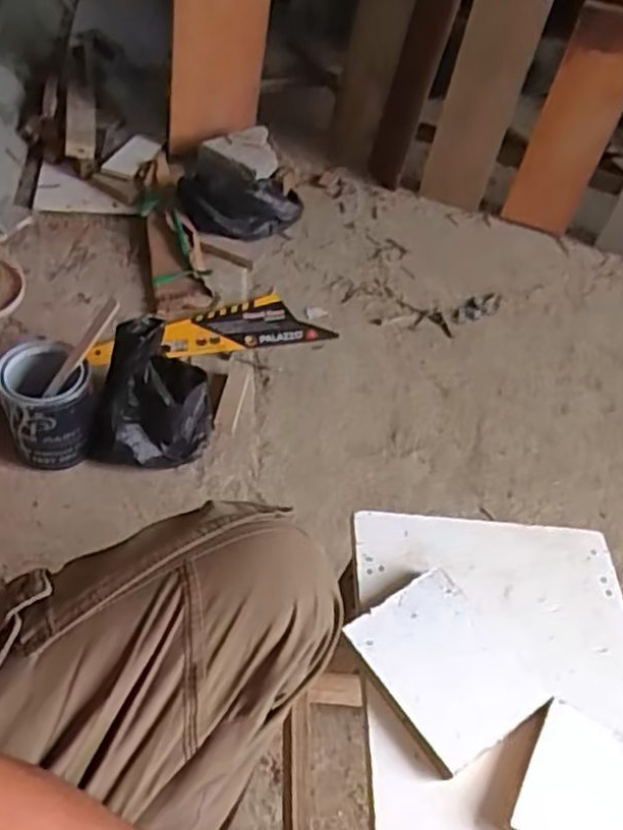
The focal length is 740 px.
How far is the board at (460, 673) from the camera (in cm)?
54.4
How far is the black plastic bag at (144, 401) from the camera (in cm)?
92.4
